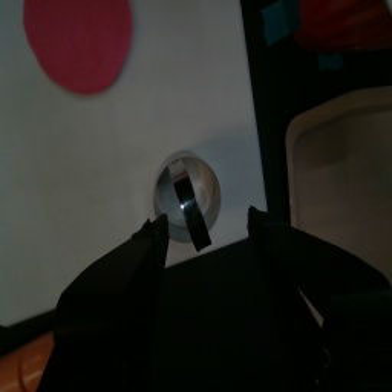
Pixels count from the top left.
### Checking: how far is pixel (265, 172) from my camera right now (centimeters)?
24.3 centimeters

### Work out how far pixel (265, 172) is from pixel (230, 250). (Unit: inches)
2.8 inches

